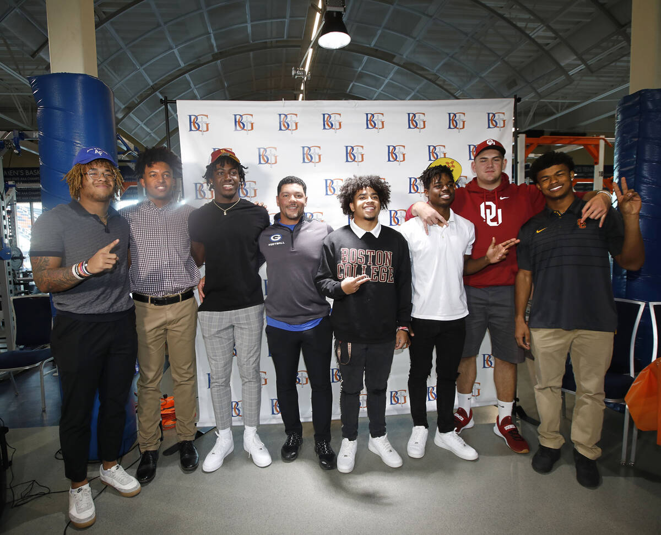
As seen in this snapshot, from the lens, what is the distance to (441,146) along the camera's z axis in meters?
3.08

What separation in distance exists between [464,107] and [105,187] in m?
2.66

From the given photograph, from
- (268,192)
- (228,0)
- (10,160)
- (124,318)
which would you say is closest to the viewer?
(124,318)

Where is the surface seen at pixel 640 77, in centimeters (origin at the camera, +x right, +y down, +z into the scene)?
(255, -156, 313)

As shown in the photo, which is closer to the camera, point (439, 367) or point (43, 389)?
point (439, 367)

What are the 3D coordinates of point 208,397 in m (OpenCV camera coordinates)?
(-0.97, 1.04, 3.03)

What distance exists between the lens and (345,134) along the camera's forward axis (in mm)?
3027

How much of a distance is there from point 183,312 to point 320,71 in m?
9.96

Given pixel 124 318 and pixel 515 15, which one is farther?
pixel 515 15

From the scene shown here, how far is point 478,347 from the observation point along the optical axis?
2.60 m

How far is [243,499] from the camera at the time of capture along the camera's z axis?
2125 millimetres

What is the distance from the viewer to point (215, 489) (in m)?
2.22

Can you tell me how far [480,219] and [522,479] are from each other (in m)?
1.60

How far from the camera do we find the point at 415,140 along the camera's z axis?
307 centimetres

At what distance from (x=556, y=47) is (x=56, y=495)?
33.1 feet

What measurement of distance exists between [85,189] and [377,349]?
1841 millimetres

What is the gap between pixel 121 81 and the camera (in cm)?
808

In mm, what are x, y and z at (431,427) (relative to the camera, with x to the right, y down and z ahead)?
(767, 1217, 2885)

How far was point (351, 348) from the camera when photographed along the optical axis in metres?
2.28

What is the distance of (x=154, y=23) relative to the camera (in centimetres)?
707

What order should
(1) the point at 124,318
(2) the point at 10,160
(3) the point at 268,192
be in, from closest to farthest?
1. (1) the point at 124,318
2. (3) the point at 268,192
3. (2) the point at 10,160

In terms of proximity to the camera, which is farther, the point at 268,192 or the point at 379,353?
the point at 268,192

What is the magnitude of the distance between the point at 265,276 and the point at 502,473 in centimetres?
211
